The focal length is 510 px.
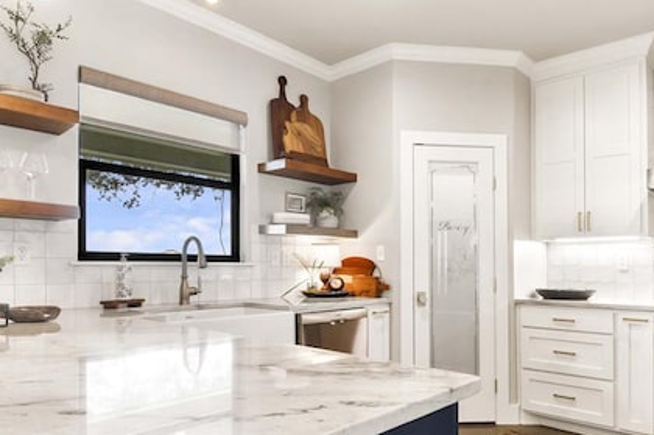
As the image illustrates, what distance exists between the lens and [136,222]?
3.22 meters

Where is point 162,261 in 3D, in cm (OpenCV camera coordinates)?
(-100, 28, 325)

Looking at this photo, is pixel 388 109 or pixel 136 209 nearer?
pixel 136 209

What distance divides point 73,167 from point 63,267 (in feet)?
1.73

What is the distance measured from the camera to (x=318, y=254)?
405 centimetres

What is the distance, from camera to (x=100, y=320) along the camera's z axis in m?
2.16

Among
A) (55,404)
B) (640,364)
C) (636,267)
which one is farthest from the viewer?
(636,267)

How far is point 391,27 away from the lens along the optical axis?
3.60m

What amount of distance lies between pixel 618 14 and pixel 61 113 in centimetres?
328

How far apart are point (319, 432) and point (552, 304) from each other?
3262 millimetres

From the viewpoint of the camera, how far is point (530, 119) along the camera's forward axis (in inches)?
158

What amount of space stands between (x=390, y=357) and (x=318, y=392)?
9.66ft

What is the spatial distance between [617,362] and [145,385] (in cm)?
318

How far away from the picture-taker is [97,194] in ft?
10.1

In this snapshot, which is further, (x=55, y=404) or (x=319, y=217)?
(x=319, y=217)

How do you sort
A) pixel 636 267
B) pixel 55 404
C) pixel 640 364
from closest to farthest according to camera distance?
1. pixel 55 404
2. pixel 640 364
3. pixel 636 267

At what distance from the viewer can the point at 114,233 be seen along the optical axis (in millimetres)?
3121

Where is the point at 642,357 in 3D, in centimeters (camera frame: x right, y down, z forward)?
(199, 88, 303)

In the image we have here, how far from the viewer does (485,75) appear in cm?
388

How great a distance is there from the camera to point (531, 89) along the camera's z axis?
4.06 meters

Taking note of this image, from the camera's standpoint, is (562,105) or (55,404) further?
(562,105)

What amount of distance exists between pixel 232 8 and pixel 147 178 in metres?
1.20

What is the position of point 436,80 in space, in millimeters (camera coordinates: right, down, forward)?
(830, -1017, 3871)
